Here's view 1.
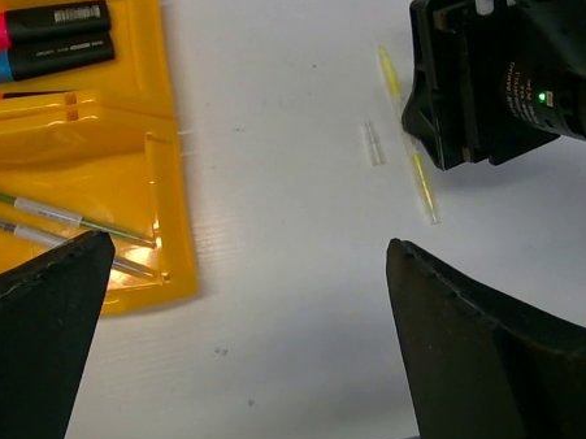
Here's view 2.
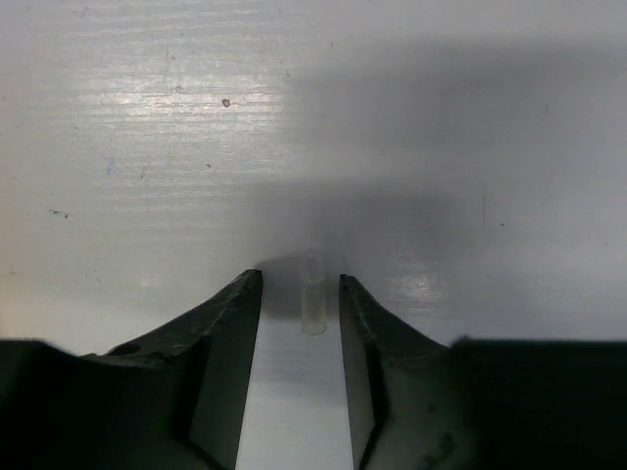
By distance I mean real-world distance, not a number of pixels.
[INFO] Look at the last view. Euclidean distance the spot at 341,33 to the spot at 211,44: 1.7 inches.
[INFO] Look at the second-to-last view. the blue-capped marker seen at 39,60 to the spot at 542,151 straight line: 15.2 inches.
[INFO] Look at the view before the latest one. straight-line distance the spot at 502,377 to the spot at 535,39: 8.4 inches.
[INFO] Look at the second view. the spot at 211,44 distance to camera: 5.0 inches.
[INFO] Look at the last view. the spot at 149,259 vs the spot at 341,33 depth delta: 1.0 inches.
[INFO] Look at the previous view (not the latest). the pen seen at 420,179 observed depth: 15.4 inches.
